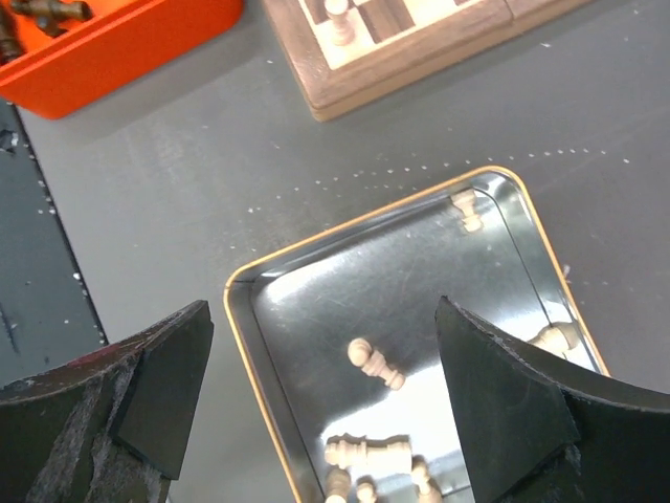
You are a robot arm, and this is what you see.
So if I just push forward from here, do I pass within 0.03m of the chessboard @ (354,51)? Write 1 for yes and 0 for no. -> 1
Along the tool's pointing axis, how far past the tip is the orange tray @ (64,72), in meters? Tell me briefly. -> Something like 0.190m.
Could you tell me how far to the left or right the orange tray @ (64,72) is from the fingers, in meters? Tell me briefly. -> For the orange tray @ (64,72): 0.178m left.
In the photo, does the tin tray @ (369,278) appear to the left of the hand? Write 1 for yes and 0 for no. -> 0
